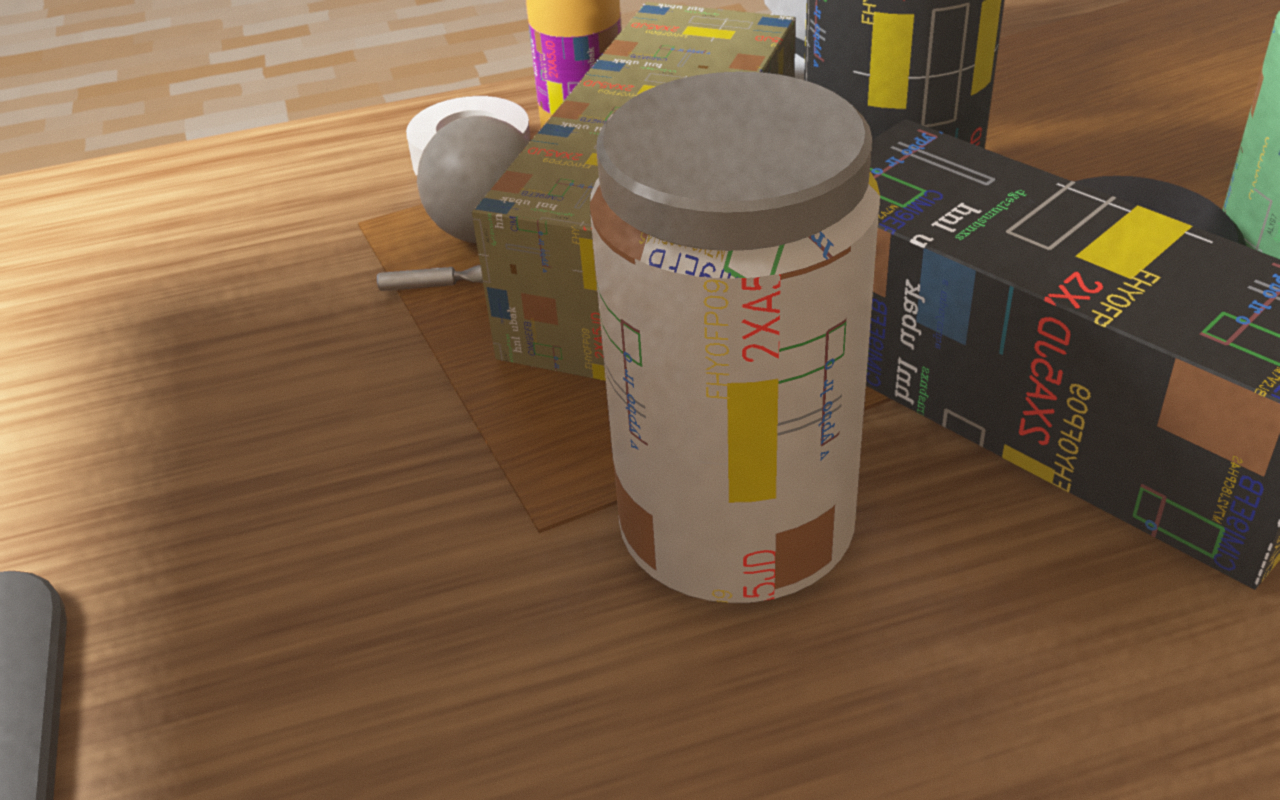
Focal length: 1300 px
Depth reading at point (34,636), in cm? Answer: approximately 42.1cm
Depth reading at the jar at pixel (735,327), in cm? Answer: approximately 34.5cm
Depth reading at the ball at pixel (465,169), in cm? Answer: approximately 55.6cm
